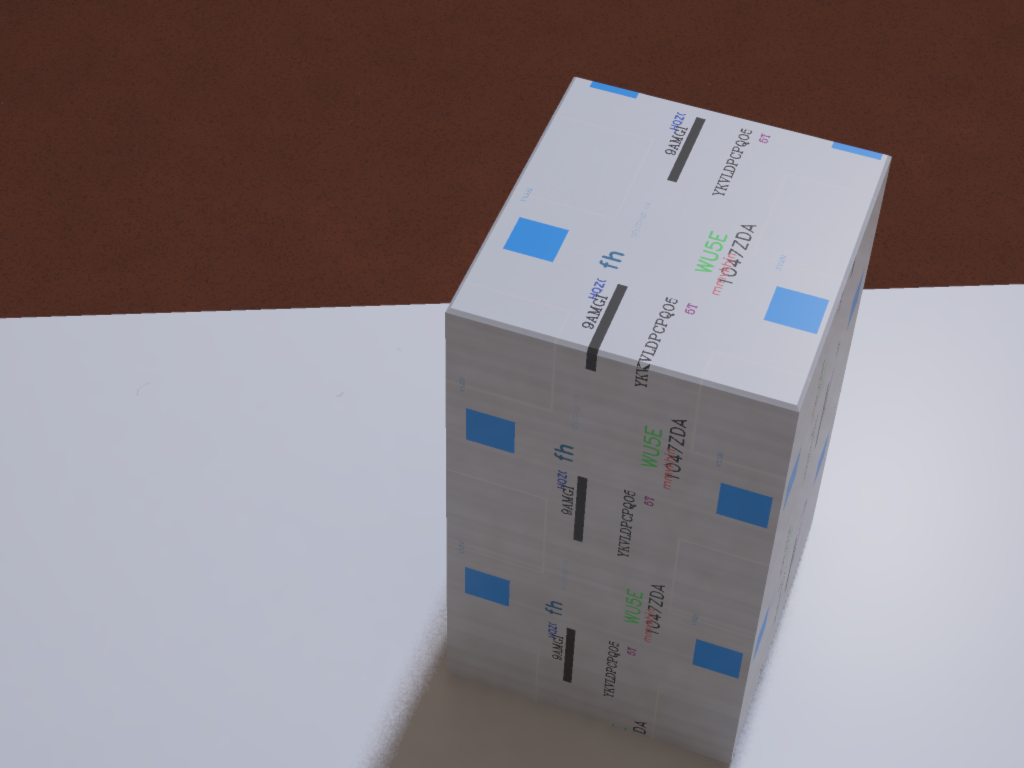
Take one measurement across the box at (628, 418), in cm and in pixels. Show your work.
Real size ≈ 14.0 cm
Endpoints: (556, 707), (705, 110)
Size in the image = √((705 - 556)² + (707 - 110)²) = 615 px
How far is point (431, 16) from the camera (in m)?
1.665
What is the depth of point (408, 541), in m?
0.485
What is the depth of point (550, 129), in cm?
40.3
